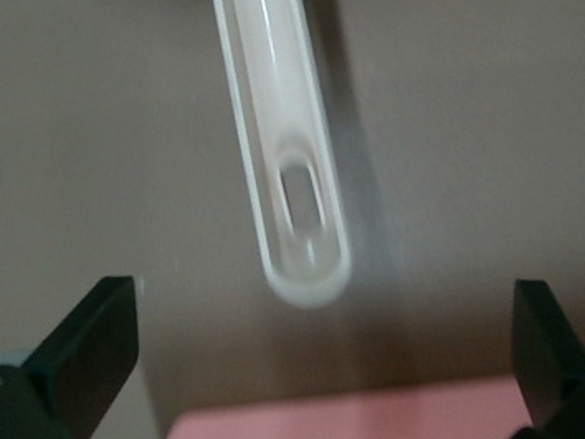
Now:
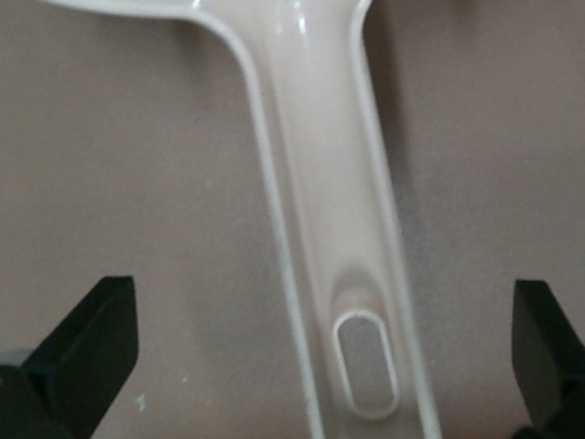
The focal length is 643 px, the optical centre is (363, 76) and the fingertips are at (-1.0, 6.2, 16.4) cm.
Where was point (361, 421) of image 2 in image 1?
[297, 238]
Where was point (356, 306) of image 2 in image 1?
[292, 154]
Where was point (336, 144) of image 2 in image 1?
[277, 37]
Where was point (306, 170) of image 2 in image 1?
[258, 57]
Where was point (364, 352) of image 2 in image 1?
[299, 189]
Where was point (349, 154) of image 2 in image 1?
[286, 44]
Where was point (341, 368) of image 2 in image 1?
[283, 202]
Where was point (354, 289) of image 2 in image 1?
[292, 145]
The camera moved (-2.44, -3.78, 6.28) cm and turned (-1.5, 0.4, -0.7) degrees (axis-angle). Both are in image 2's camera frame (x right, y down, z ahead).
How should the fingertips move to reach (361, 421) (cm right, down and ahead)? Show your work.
Match in image 1: (297, 238)
Lens distortion: small
With the camera's turn undone = (297, 238) rotated by (1.5, -0.4, 0.7) degrees = (291, 219)
Disparity in y = 219 - 421 = -202 px
Pixels from centre = 219 - 76 = 143 px
Depth = (focal length · move down - pixels from centre · move ahead) / disparity = (643 · (-3.78) - 143 · 6.28) / (-202) = (-2430.54 - 898.04) / (-202) = -3328.58 / (-202) = 16.5 cm
Right of the camera ≈ -0.1 cm
Down from the camera ≈ 9.0 cm
Offset = (right, down, depth) - fingertips = (-0.1, 9.0, 16.5) - (-1.0, 6.2, 16.4) = (0.9, 2.8, 0.1) cm
Between the fingers? no
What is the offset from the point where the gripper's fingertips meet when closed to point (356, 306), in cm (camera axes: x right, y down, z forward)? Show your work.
Match in image 1: (292, 154)
Lens distortion: small
With the camera's turn undone = (292, 154) rotated by (1.5, -0.4, 0.7) degrees = (287, 136)
Disparity in y = 136 - 306 = -170 px
Pixels from centre = 136 - 76 = 60 px
Depth = (focal length · move down - pixels from centre · move ahead) / disparity = (643 · (-3.78) - 60 · 6.28) / (-170) = (-2430.54 - 376.8) / (-170) = -2807.34 / (-170) = 16.5 cm
Right of the camera = (x - centre x) · depth / focal length = (356 - 363) · 16.5 / 643 = -0.2 cm
Down from the camera = (y - centre y) · depth / focal length = (306 - 76) · 16.5 / 643 = 5.9 cm
Offset = (right, down, depth) - fingertips = (-0.2, 5.9, 16.5) - (-1.0, 6.2, 16.4) = (0.8, -0.3, 0.1) cm
Between the fingers? yes
